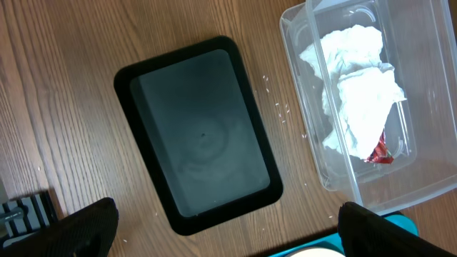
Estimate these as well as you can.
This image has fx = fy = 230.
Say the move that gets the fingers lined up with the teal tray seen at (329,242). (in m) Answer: right by 0.19 metres / down by 0.31 metres
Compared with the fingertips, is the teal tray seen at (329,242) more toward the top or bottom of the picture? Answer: bottom
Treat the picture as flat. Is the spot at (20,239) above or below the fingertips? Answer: below
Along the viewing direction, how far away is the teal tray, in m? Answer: 0.43 metres
